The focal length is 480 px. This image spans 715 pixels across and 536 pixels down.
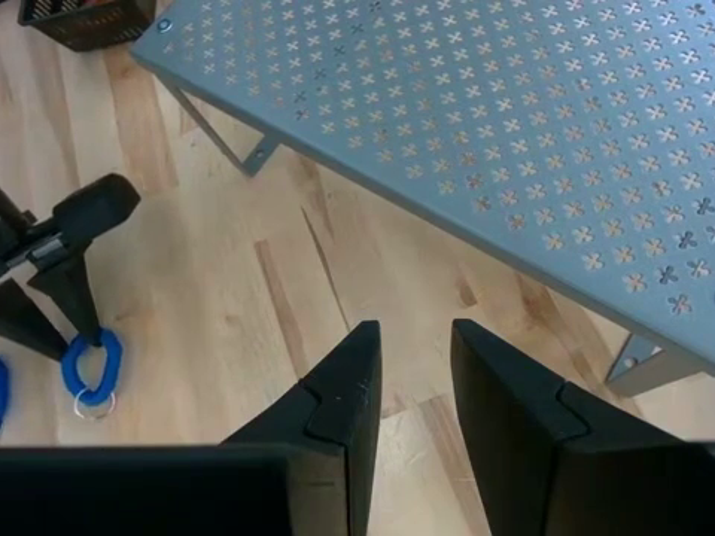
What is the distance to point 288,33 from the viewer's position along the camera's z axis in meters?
0.25

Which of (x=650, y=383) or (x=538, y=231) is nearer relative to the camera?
(x=538, y=231)

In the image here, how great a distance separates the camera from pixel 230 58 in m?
0.26

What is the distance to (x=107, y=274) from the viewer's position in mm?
400

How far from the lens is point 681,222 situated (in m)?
0.18

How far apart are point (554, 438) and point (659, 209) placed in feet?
0.52

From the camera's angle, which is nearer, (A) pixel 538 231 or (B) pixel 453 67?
(A) pixel 538 231

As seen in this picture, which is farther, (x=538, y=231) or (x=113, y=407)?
(x=113, y=407)

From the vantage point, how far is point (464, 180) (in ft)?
0.67

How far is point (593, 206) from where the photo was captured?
0.616ft

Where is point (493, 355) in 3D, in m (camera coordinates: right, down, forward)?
(0.025, 0.016, 0.086)

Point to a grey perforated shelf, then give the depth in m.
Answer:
(577, 149), 0.197 m

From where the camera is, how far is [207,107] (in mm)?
433

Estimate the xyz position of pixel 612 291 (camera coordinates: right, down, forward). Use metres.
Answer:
(0.095, 0.009, 0.176)

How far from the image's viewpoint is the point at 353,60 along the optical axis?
0.785 ft

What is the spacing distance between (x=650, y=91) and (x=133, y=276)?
0.37 meters

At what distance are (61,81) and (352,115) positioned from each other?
0.41 metres

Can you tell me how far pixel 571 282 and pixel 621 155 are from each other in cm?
5.8
